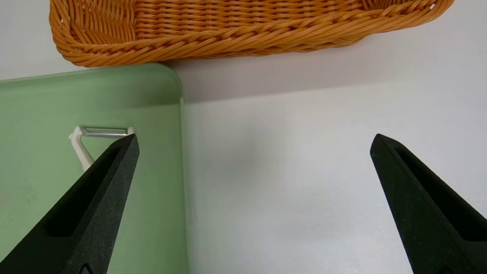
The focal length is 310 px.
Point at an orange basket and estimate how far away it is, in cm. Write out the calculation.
Pixel: (243, 29)
Opposite edges: (50, 27), (413, 27)
Size in the image = 413 - 50 = 363 px
Physical size ~ 26.6 cm
Depth = focal length * physical size / size in the image = 310 * 26.6 / 363 = 22.7 cm
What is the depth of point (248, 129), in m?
0.29
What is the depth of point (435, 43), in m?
0.29
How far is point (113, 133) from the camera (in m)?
0.30
